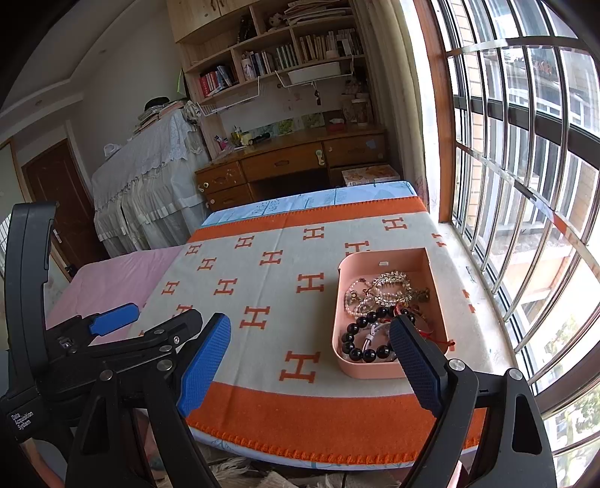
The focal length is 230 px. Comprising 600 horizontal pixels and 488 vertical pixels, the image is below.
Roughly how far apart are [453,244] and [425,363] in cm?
99.3

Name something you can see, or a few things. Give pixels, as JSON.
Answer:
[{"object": "window", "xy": [525, 188]}, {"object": "black bead bracelet", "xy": [360, 351]}]

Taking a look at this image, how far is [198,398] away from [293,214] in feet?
1.822

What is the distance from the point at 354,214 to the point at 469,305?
33.4 centimetres

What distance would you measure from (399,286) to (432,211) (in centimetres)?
61.1

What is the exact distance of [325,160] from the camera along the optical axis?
1.180 m

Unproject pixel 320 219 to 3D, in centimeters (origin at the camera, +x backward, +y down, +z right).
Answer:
(-54.3, -8.9, 2.4)

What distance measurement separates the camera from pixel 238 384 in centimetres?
26.5

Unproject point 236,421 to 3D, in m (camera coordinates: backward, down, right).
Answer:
(-0.222, 0.205, -0.092)

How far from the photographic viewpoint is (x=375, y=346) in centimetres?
25.2

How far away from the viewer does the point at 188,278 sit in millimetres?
487

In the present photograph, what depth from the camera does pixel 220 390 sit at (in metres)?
0.261

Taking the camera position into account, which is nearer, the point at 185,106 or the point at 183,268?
the point at 183,268

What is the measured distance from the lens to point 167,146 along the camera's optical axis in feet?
4.069

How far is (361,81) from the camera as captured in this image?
1181 mm

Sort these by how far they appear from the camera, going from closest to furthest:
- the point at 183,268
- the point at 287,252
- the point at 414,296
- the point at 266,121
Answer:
the point at 414,296 < the point at 287,252 < the point at 183,268 < the point at 266,121

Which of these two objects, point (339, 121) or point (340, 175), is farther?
point (339, 121)

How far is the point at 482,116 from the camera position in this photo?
52.9 cm
